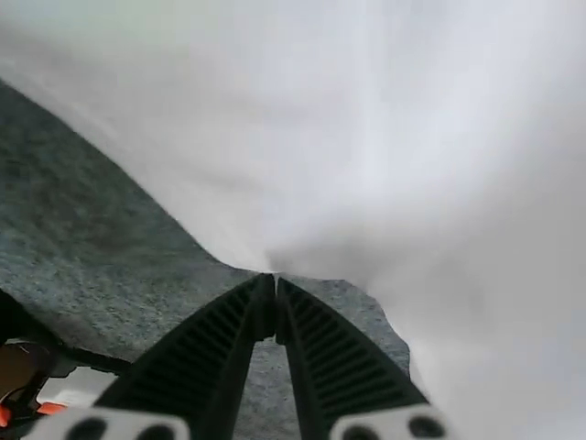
How far does the spot at pixel x=40, y=335 lie from the point of view of this shot, in centimetres?
Answer:
22.6
How far does the spot at pixel x=497, y=188 lie from the point of view of this shot, in centimetres?
Answer:
11.6
How far does the spot at pixel x=369, y=410 lie from the point of view of this shot, in centimetres?
Answer:
8.4
How far does the spot at pixel x=7, y=314 lie from the point of view of this shot, in centimetres?
Answer:
21.2
How far does the spot at pixel x=46, y=140 lie from the point of view of this shot, in centimetres?
Answer:
12.8
How far does the spot at pixel x=103, y=415 lie from the point of view of this shot, in centimetres?
Answer:
7.1
